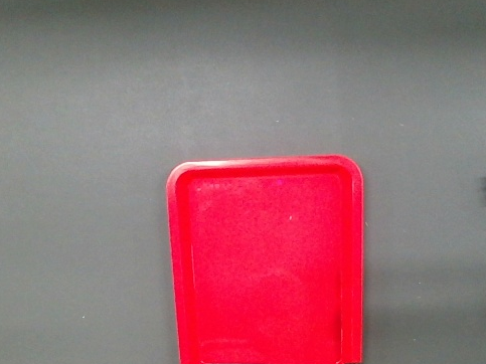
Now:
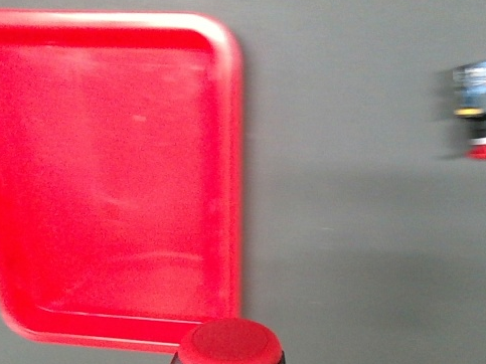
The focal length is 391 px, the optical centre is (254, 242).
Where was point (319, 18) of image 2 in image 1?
[406, 154]
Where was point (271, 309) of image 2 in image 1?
[384, 347]
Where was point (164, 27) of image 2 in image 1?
[315, 165]
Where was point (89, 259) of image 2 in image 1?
[248, 322]
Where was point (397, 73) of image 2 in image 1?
[457, 181]
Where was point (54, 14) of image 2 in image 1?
[245, 162]
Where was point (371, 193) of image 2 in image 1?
[449, 256]
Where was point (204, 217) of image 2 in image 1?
[335, 282]
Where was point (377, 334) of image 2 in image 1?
[465, 359]
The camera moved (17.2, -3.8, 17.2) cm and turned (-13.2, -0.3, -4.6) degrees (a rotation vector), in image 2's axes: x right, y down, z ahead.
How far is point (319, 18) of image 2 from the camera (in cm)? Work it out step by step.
Match in image 1: (406, 154)
Lens distortion: small
Without the rotation = (406, 154) rotated by (13.2, 0.3, 4.6) degrees = (432, 66)
Parallax in x = 432 - 319 = 113 px
Pixels from centre = 432 - 254 = 178 px
Depth = (focal length · move right - pixels from centre · move ahead) / parallax = (391 · 17.2 - 178 · 17.2) / 113 = (6725.2 - 3061.6) / 113 = 3663.6 / 113 = 32.4 cm
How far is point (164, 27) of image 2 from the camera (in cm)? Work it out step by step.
Match in image 1: (315, 165)
Lens distortion: small
Without the rotation = (315, 165) rotated by (13.2, 0.3, 4.6) degrees = (332, 71)
Parallax in x = 332 - 164 = 168 px
Pixels from centre = 332 - 254 = 78 px
Depth = (focal length · move right - pixels from centre · move ahead) / parallax = (391 · 17.2 - 78 · 17.2) / 168 = (6725.2 - 1341.6) / 168 = 5383.6 / 168 = 32.0 cm
